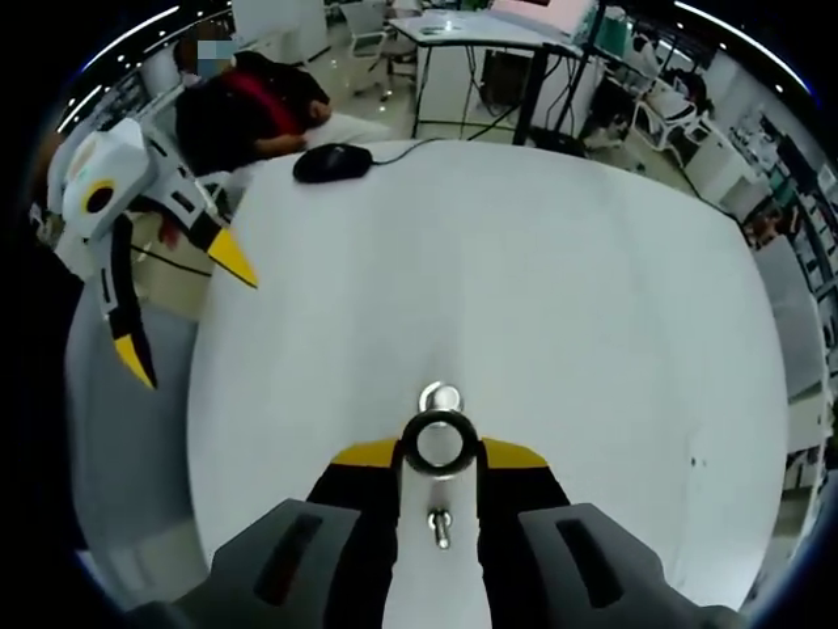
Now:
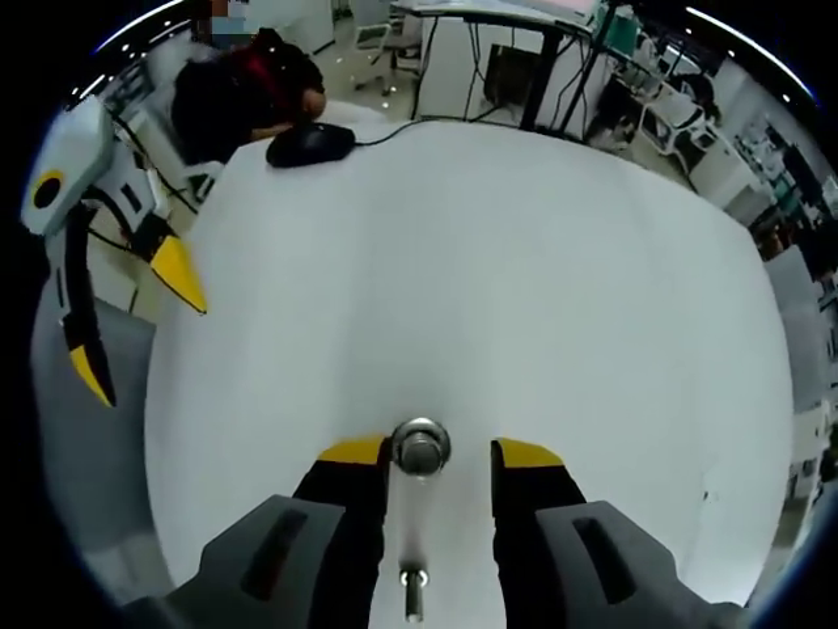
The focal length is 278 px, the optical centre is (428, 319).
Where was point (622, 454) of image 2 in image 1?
[608, 416]
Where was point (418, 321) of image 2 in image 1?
[436, 310]
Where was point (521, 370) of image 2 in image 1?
[519, 346]
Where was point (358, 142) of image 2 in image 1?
[375, 161]
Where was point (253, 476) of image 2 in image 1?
[299, 445]
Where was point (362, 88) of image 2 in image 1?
[360, 94]
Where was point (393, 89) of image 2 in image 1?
[389, 93]
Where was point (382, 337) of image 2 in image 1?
[409, 323]
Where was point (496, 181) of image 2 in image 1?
[494, 194]
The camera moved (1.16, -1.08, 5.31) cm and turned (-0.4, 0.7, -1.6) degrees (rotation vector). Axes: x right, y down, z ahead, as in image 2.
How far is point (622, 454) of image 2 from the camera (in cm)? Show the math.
In image 1: (608, 416)
Lens distortion: too large to triangulate
Depth by eye ≈ 16.1 cm
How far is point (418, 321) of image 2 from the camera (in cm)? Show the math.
In image 1: (436, 310)
Lens distortion: small
Without the rotation = (436, 310) rotated by (0.4, -0.7, 1.6) degrees = (433, 308)
Shift in x = 433 − 418 = 15 px
Pixels from centre = 433 − 428 = 5 px
Depth = (focal length × move right − pixels from centre × move ahead) / shift = (278 × 1.16 − 5 × 5.31) / 15 = (322.48 − 26.55) / 15 = 295.93 / 15 = 19.7 cm
